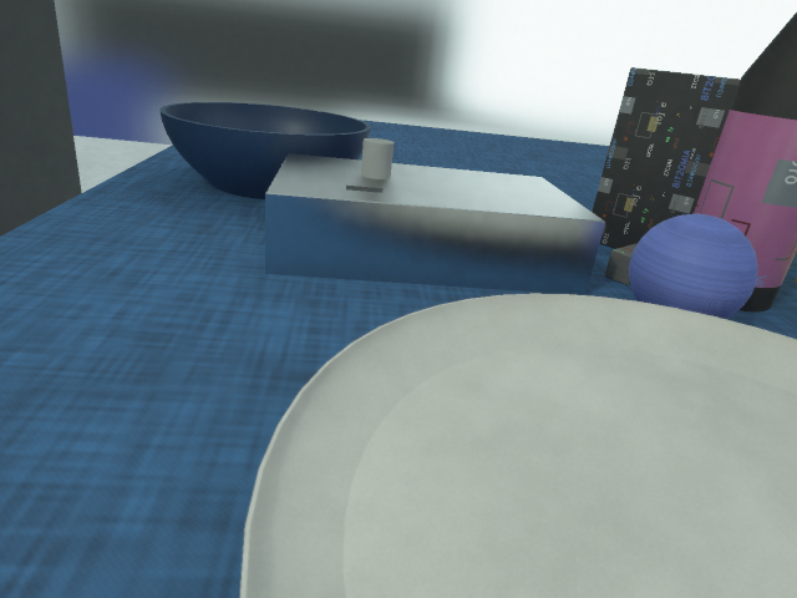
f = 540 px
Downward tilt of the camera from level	25 deg
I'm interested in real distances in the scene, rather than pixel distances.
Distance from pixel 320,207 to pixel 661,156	23 centimetres
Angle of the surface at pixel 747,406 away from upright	90 deg
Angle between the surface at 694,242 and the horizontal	47 deg
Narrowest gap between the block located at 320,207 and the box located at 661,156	4 centimetres
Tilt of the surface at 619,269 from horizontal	90 deg
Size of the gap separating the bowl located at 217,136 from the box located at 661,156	18 centimetres
